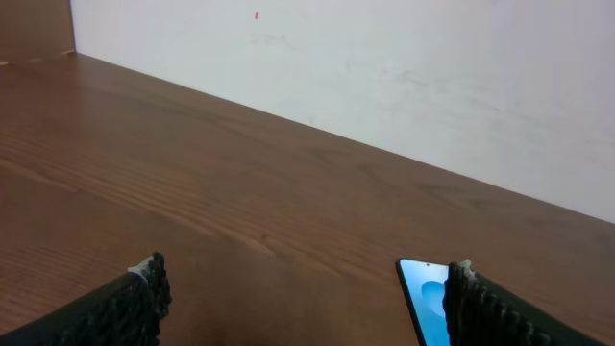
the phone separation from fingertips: 11 inches.
